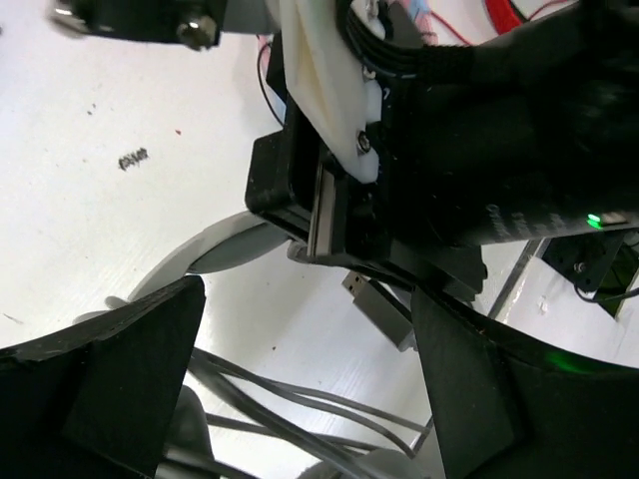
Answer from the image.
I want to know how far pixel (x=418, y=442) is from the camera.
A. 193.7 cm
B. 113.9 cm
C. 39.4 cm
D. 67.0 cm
C
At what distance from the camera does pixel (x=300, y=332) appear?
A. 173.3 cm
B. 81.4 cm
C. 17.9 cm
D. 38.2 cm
D
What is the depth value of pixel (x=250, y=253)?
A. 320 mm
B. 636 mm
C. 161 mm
C
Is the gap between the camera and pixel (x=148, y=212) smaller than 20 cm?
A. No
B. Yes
A
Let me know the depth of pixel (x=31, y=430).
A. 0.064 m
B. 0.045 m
A
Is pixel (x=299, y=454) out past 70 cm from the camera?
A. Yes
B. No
B
